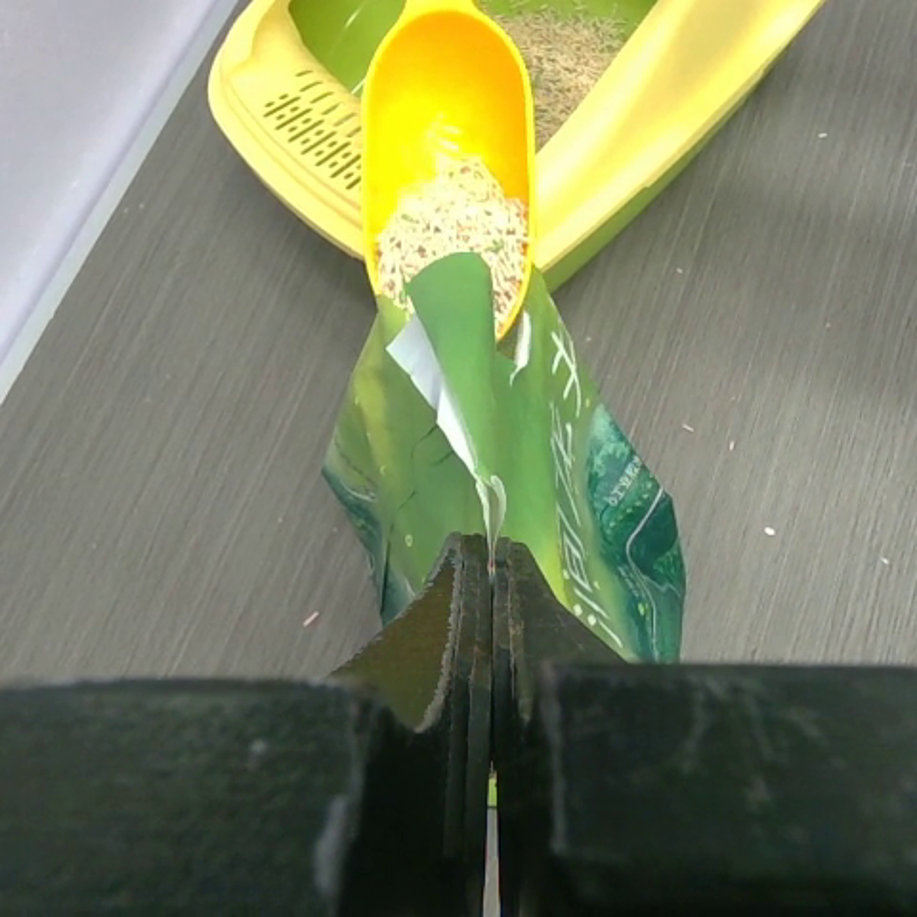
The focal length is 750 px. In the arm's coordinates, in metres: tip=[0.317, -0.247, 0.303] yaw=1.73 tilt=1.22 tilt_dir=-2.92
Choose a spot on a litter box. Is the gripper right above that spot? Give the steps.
Litter box: at (289, 65)
Going straight down, the gripper lands at: (586, 662)
Error right in the picture: about -0.157 m
Error up in the picture: about 0.343 m
Picture right, in the arm's axes = (cos(yaw), sin(yaw)) = (cos(1.73), sin(1.73)) = (-0.159, 0.987)
Picture up, in the arm's axes = (-sin(yaw), cos(yaw)) = (-0.987, -0.159)
Move = error right * picture right + error up * picture up = -0.157 * (-0.159, 0.987) + 0.343 * (-0.987, -0.159) = (-0.314, -0.209) m
Target = tip + move = (0.317, -0.247) + (-0.314, -0.209) = (0.003, -0.456) m
Length of the move = sqrt((-0.314)^2 + (-0.209)^2) = 0.377 m
Lined up (within 0.02 m)? 0.377 >= 0.02, so no
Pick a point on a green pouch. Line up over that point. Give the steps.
Green pouch: at (463, 438)
Going straight down, the gripper lands at: (586, 662)
Error right in the picture: about -0.006 m
Error up in the picture: about 0.026 m
Picture right, in the arm's axes = (cos(yaw), sin(yaw)) = (cos(1.73), sin(1.73)) = (-0.159, 0.987)
Picture up, in the arm's axes = (-sin(yaw), cos(yaw)) = (-0.987, -0.159)
Move = error right * picture right + error up * picture up = -0.006 * (-0.159, 0.987) + 0.026 * (-0.987, -0.159) = (-0.025, -0.010) m
Target = tip + move = (0.317, -0.247) + (-0.025, -0.010) = (0.292, -0.257) m
Length of the move = sqrt((-0.025)^2 + (-0.010)^2) = 0.027 m
Lined up already (within 0.02 m)? 0.027 >= 0.02, so no
